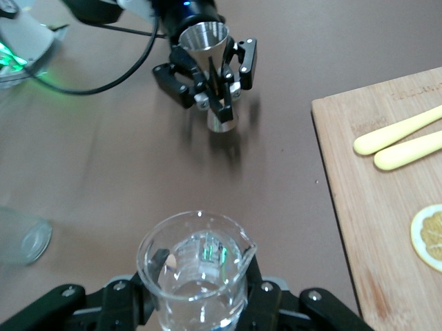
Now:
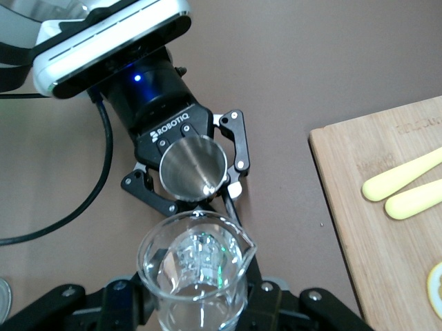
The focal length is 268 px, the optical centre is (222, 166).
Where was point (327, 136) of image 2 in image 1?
[325, 104]
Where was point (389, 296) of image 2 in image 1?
[372, 239]
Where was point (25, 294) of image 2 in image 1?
[62, 233]
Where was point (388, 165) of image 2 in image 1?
[381, 126]
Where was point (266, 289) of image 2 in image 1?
on the gripper
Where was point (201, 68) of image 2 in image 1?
hidden
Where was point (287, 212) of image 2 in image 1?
[286, 171]
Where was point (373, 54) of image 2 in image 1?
[378, 41]
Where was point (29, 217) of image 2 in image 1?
[75, 175]
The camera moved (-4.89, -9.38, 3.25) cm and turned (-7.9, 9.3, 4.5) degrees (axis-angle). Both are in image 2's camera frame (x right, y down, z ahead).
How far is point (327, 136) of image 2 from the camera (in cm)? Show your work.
Match in image 1: (325, 104)
Lens distortion: small
Without the rotation = (325, 104) rotated by (7.9, -9.3, -4.5) degrees = (274, 61)
Disparity in y = 61 - 136 = -75 px
Pixels from centre = 61 - 166 = -105 px
Depth = (focal length * move down - pixels from centre * move ahead) / disparity = (268 * (-9.38) - (-105) * 3.25) / (-75) = (-2513.84 - (-341.25)) / (-75) = -2172.59 / (-75) = 29.0 cm
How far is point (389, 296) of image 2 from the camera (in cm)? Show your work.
Match in image 1: (372, 239)
Lens distortion: small
Without the rotation = (372, 239) rotated by (7.9, -9.3, -4.5) degrees = (320, 188)
Disparity in y = 188 - 296 = -108 px
Pixels from centre = 188 - 166 = 22 px
Depth = (focal length * move down - pixels from centre * move ahead) / disparity = (268 * (-9.38) - 22 * 3.25) / (-108) = (-2513.84 - 71.5) / (-108) = -2585.34 / (-108) = 23.9 cm
